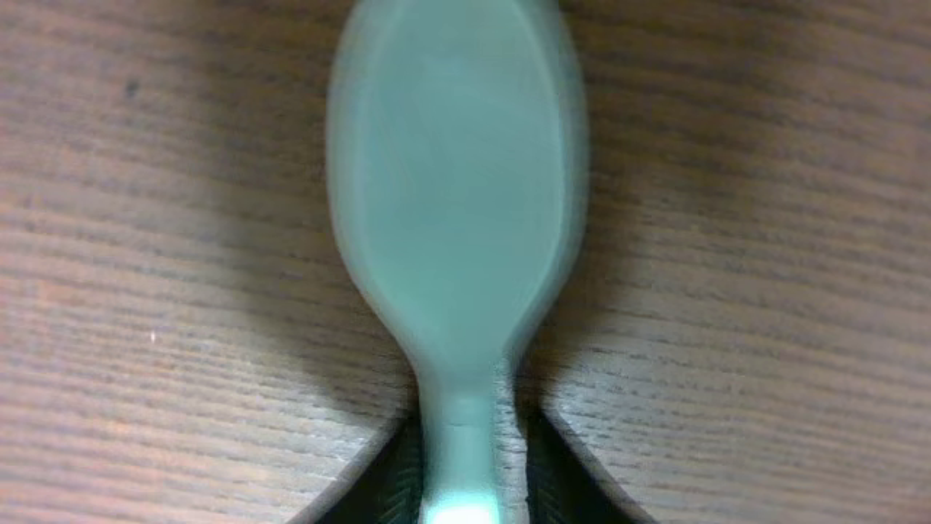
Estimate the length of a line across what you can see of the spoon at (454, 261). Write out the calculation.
True size ≈ 3.7 cm
Edges: (344, 261), (572, 261)
Size in the image = 572 - 344 = 228 px
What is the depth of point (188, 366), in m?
0.087
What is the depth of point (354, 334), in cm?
8.5
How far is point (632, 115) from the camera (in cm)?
7.0
